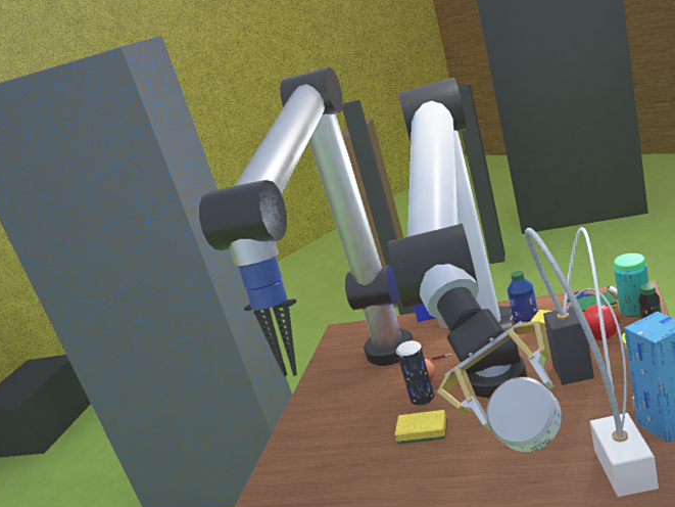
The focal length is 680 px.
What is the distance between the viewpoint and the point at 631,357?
1140 mm

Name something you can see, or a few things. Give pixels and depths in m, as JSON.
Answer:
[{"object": "can", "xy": [524, 414], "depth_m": 0.803}, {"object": "bottle", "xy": [522, 298], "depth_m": 1.589}]

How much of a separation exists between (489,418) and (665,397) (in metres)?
0.453

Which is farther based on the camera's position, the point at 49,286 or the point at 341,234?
the point at 49,286

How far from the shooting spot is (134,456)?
8.073 feet

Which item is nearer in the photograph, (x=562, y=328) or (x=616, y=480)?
(x=616, y=480)

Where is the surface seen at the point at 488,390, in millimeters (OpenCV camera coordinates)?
(310, 281, 1384)

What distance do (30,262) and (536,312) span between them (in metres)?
1.568

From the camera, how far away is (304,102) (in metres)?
1.326

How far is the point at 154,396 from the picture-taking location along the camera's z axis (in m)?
2.315

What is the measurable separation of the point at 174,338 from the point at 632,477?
151.1 centimetres

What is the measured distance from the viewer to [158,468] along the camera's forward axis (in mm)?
2457

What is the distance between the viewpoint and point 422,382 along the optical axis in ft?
4.642

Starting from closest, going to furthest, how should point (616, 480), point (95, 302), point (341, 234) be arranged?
point (616, 480)
point (341, 234)
point (95, 302)

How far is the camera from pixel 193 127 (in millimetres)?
2110

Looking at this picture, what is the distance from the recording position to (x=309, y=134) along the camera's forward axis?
1296 mm

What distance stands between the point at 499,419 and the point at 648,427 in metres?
0.505

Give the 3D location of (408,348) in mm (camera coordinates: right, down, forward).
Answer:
(148, 195, 1407)
